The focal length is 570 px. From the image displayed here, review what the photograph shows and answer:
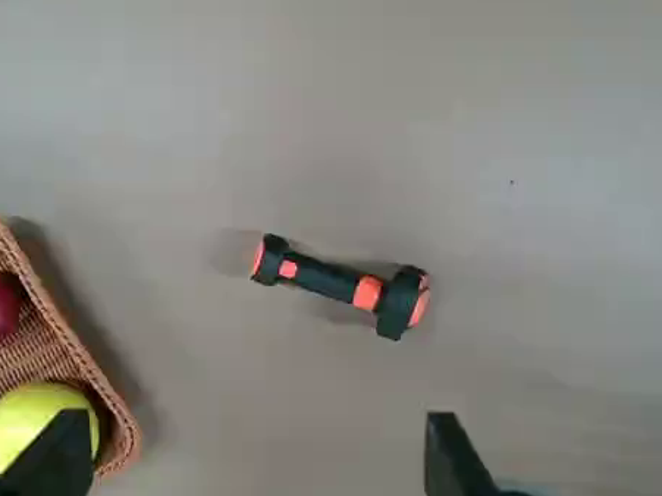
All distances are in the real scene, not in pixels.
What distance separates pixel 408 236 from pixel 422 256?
2.6 cm

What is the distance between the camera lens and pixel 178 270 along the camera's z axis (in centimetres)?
59.8

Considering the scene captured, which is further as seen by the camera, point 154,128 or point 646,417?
point 646,417

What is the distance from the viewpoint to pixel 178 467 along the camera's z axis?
629mm

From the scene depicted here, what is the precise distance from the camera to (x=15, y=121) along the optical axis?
0.554 m

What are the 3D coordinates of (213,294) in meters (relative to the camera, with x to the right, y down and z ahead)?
(-0.127, 0.049, 0.607)

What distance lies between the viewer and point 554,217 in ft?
2.107

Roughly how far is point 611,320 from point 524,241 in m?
0.141

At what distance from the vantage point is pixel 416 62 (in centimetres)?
59.8

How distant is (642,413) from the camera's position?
0.692 meters

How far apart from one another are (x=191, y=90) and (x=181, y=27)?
0.063 meters

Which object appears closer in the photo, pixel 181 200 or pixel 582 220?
pixel 181 200

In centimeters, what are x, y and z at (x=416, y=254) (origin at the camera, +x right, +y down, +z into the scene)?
(9.2, 0.7, 62.9)

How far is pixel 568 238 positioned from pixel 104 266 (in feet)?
1.660

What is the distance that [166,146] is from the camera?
578 mm

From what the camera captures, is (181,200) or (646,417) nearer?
(181,200)

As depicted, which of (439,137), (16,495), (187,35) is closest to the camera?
(16,495)

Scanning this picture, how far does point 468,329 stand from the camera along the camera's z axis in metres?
0.649

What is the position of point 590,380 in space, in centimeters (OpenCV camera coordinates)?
(29.8, 15.3, 67.8)

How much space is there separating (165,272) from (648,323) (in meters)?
0.547

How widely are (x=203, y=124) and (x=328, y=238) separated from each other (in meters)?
0.178

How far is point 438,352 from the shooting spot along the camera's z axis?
0.649 m

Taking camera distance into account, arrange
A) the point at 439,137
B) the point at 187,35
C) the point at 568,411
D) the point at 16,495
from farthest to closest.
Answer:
the point at 568,411, the point at 439,137, the point at 187,35, the point at 16,495
